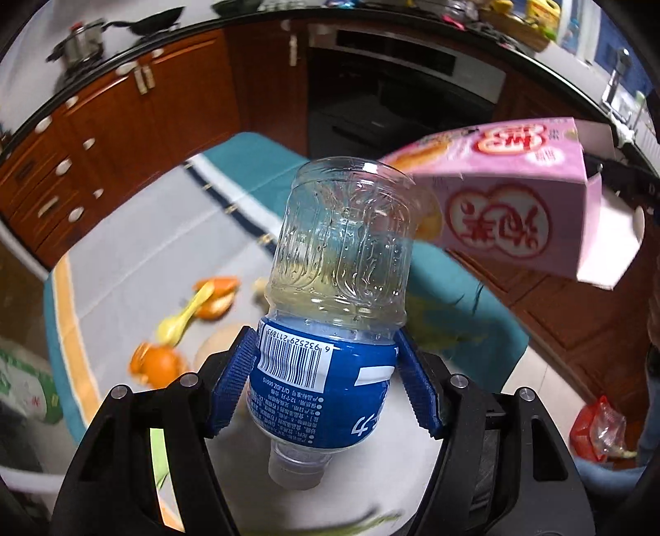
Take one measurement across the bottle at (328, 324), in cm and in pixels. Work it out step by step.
Actual span: about 5.2 cm
Edge pixels: (268, 313), (393, 336)
Apparent span = sqrt((393 - 268)^2 + (336 - 313)^2) = 127 px
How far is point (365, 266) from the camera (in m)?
0.10
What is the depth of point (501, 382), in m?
0.23
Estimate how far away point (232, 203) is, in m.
0.36
